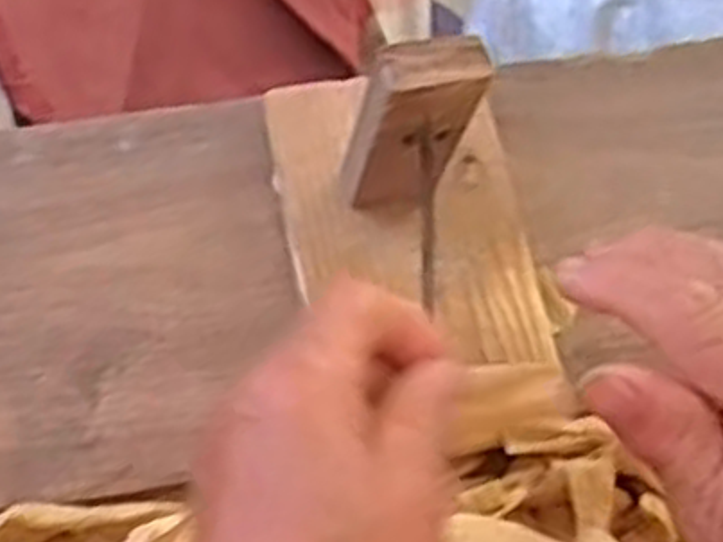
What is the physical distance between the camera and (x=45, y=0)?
727mm

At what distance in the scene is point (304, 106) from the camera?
1.660 ft

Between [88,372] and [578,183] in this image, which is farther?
[578,183]

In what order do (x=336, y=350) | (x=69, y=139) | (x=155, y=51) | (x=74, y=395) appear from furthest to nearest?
(x=155, y=51) > (x=69, y=139) > (x=74, y=395) > (x=336, y=350)

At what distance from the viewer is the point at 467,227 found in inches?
18.89

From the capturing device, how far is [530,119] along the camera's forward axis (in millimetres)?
523

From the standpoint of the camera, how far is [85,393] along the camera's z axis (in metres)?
0.459

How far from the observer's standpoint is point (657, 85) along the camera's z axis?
1.800ft

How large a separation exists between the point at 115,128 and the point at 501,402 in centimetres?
22.0

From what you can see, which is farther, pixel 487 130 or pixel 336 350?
pixel 487 130

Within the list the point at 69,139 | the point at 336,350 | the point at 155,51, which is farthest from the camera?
the point at 155,51

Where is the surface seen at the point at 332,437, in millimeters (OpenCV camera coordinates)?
(-7, 41, 311)

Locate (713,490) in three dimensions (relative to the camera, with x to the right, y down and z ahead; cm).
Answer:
(9.1, 5.7, 33.0)

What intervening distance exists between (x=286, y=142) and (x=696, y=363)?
0.220 m

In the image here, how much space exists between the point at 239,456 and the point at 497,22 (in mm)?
547

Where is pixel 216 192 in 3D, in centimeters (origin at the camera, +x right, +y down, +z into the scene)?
(-5.8, -3.1, 49.9)

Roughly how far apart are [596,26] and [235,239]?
1.177 ft

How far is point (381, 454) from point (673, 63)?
0.992 ft

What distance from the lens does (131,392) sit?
461 mm

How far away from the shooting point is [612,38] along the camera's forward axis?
76.0cm

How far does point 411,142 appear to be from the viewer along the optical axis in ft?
1.393

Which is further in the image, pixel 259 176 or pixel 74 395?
pixel 259 176

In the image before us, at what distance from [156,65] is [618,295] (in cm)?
56.1
